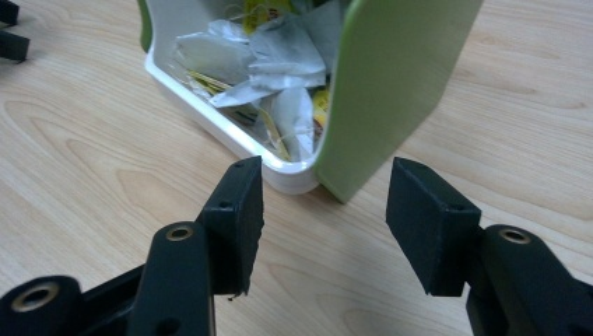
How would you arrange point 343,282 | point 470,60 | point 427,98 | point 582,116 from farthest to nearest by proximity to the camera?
point 470,60
point 582,116
point 427,98
point 343,282

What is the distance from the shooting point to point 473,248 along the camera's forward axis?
7.1 cm

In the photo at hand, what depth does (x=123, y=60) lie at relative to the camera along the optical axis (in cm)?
29.1

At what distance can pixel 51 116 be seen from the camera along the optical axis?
0.815ft

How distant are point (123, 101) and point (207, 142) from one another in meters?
0.094

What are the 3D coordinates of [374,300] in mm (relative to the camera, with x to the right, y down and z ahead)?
(40, 67, 154)

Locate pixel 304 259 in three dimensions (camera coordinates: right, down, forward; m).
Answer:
(0.005, 0.051, 0.168)

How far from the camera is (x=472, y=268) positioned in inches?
2.79

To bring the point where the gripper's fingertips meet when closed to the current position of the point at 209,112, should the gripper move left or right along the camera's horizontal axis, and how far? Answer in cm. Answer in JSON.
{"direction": "left", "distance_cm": 5.2}

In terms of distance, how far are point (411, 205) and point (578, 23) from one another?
0.357 meters

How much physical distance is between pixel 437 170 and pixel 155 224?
0.182m

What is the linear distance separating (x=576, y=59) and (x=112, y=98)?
0.403 metres

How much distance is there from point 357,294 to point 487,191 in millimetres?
106

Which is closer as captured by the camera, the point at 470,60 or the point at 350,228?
the point at 350,228

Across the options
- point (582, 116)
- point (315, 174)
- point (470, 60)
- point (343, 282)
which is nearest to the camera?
point (315, 174)

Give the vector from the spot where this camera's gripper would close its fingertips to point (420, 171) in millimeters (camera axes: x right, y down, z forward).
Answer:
(28, -5, -23)

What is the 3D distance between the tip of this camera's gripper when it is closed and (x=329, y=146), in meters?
0.019

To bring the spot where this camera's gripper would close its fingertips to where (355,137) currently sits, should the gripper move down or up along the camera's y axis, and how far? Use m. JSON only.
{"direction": "up", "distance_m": 0.020}

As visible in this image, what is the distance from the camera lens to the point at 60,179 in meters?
0.209

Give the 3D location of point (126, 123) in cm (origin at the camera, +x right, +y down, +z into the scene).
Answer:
(-13.4, -3.5, 23.9)

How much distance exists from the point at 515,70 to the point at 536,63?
0.92 inches

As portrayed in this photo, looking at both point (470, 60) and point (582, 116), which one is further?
point (470, 60)

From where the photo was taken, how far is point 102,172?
0.211 metres

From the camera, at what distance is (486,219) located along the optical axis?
177 mm

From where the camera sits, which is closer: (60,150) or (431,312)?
(431,312)

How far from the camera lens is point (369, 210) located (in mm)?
184

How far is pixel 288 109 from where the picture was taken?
0.536ft
